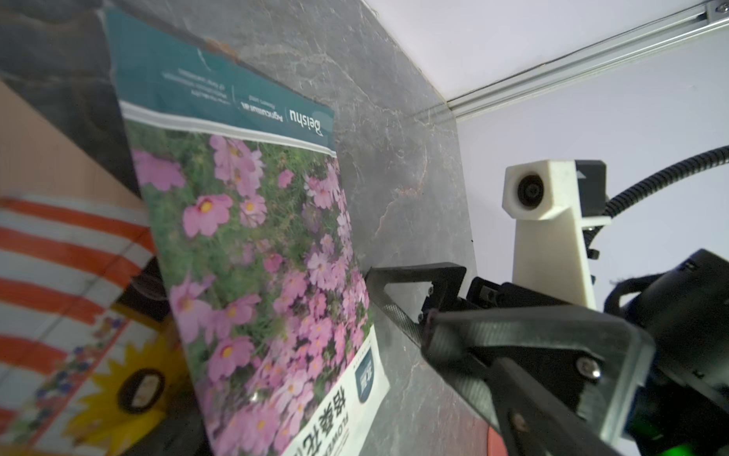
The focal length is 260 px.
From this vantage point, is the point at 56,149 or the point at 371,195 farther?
the point at 371,195

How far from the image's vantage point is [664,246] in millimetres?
421

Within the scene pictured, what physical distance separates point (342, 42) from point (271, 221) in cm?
15.3

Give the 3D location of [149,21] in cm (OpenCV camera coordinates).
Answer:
(-7.2, -6.5, 8.8)

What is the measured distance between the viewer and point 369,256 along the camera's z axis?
0.187 m

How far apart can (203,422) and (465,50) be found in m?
0.450

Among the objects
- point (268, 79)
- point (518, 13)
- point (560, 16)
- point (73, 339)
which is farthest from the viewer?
point (560, 16)

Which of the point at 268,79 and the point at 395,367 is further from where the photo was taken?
the point at 395,367

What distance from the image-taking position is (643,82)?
16.51 inches

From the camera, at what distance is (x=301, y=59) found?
0.151 m

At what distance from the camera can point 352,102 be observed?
19.2 cm

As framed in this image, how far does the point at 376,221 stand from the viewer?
20.0 cm

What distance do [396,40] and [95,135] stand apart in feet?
1.035

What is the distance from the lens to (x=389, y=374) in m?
0.190

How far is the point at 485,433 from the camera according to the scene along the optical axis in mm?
411

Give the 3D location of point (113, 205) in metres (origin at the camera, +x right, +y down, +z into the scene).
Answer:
(-0.071, -0.006, 0.074)

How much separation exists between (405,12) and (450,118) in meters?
0.228
